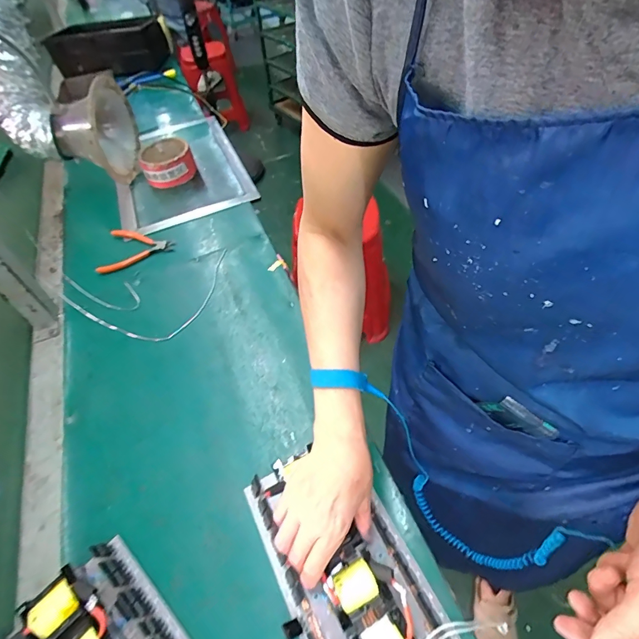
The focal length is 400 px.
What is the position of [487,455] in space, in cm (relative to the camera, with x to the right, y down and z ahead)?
(18.8, 15.2, 44.8)

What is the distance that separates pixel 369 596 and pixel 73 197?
1.029m

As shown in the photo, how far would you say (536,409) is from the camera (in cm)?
32.9

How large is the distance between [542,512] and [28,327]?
0.821 metres

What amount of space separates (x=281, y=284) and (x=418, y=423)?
0.352 metres

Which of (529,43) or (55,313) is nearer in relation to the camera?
(529,43)

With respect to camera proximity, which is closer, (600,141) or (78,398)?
(600,141)

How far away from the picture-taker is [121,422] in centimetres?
56.6

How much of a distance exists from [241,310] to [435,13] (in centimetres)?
54.8

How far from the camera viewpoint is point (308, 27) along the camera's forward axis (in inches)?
9.28

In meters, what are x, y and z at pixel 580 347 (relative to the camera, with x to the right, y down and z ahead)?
(0.164, 0.017, 0.251)

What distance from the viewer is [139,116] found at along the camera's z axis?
1.232m

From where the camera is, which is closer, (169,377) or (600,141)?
(600,141)

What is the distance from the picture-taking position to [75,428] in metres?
0.564

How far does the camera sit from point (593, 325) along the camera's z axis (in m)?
0.228

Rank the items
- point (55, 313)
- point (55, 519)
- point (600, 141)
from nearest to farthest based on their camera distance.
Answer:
point (600, 141)
point (55, 519)
point (55, 313)

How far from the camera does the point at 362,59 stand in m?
0.223

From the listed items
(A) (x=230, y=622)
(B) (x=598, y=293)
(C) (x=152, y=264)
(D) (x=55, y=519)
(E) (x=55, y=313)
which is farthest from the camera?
(C) (x=152, y=264)

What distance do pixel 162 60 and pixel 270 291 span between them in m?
1.238

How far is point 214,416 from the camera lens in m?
0.572

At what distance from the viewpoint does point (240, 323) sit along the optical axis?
0.672 m

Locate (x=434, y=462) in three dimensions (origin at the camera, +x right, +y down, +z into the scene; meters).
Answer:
(0.154, 0.190, 0.533)

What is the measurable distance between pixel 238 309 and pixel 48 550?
406 mm
